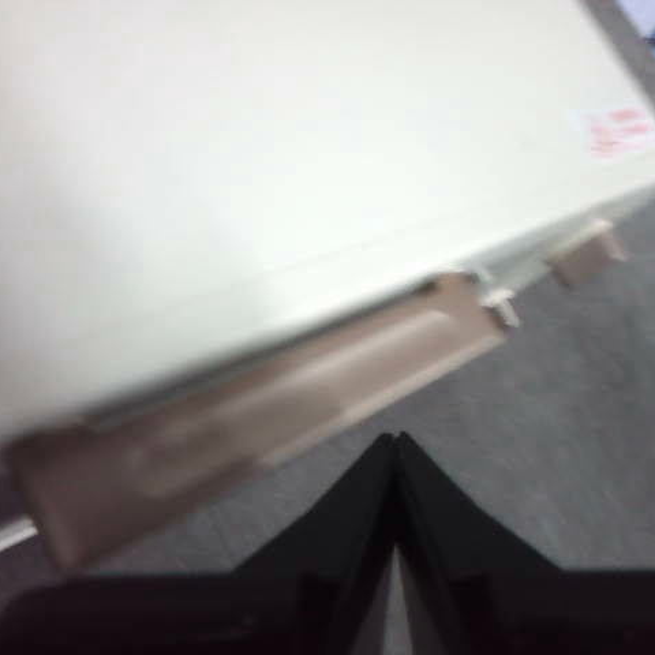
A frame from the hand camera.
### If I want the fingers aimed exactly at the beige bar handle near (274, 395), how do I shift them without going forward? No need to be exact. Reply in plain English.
Depth aside, aligning with the beige bar handle near (274, 395) needs a move of 30 millimetres left and 2 millimetres up.

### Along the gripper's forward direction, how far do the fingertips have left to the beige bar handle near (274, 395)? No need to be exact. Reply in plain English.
Along the tool axis, the beige bar handle near (274, 395) sits beyond the tool tip by 33 millimetres.

